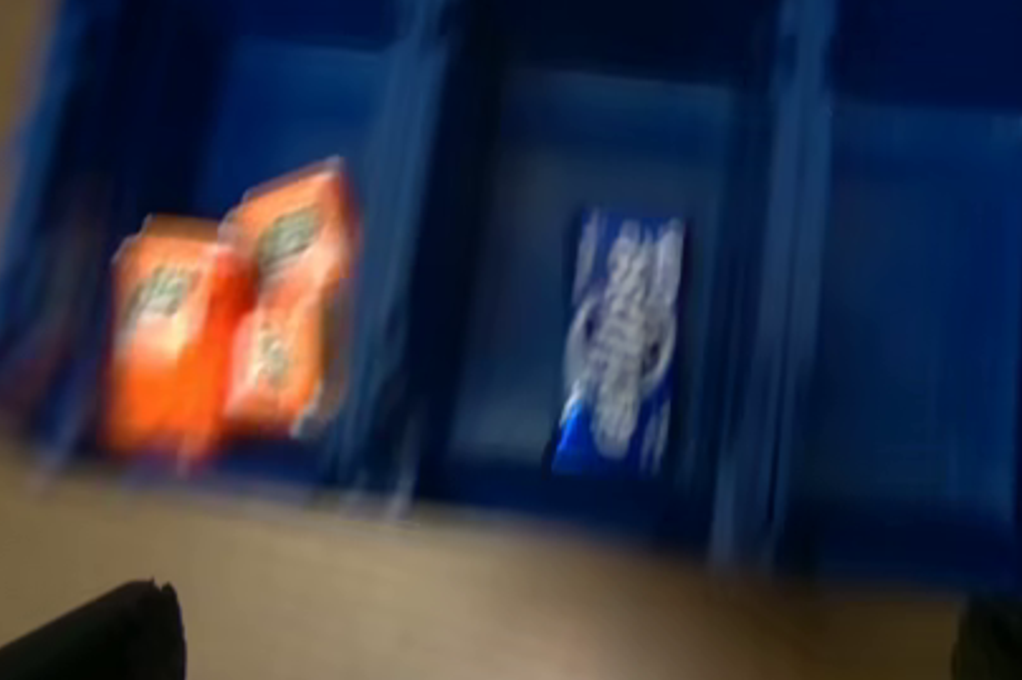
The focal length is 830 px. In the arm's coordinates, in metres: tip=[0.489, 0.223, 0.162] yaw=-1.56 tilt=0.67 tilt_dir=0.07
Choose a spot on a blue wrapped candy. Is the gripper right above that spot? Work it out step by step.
Blue wrapped candy: pixel (623, 342)
Where the gripper would land: (600, 530)
Offset right in the picture: about 0.006 m
Offset up in the picture: about 0.054 m
Picture right, in the arm's axes = (cos(yaw), sin(yaw)) = (cos(-1.56), sin(-1.56)) = (0.011, -1.000)
Picture up, in the arm's axes = (-sin(yaw), cos(yaw)) = (1.000, 0.011)
Move = offset right * picture right + offset up * picture up = 0.006 * (0.011, -1.000) + 0.054 * (1.000, 0.011) = (0.054, -0.005) m
Goal = tip + move = (0.489, 0.223) + (0.054, -0.005) = (0.543, 0.218) m
Length of the move = sqrt(0.054^2 + (-0.005)^2) = 0.054 m
Lined up (within 0.02 m)? 0.054 >= 0.02, so no
